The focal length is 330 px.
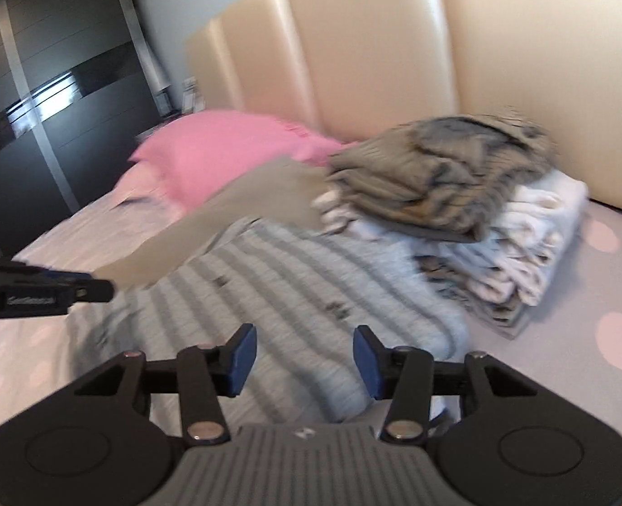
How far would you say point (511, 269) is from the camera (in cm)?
29.6

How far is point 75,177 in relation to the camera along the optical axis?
6.171 feet

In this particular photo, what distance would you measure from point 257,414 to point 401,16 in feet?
2.299

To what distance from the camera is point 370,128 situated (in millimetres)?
774

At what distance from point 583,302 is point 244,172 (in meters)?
0.731

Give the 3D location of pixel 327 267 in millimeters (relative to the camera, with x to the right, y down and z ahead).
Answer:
(15, 12, 298)

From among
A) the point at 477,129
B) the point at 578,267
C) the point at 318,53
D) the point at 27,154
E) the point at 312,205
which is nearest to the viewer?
the point at 477,129

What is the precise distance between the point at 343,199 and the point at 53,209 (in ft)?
7.621

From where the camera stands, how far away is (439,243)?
1.128 feet

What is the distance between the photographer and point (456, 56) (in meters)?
0.513

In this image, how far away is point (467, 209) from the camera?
10.68 inches

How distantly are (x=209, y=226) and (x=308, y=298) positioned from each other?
371 millimetres

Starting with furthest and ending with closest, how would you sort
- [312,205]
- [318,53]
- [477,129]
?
[318,53]
[312,205]
[477,129]

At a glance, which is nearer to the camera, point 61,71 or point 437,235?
point 437,235

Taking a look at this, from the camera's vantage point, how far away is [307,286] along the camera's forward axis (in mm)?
283

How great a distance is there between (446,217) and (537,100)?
393 mm

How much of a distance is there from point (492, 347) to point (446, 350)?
0.133 meters

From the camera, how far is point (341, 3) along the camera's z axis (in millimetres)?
603

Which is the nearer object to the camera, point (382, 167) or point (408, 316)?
point (408, 316)

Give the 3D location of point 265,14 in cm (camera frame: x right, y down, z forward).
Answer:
(-12.2, -65.6, 75.6)

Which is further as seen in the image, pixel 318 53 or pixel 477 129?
pixel 318 53

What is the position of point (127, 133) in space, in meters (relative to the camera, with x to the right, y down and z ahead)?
(-1.309, -0.852, 2.052)

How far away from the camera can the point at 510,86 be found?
18.36 inches
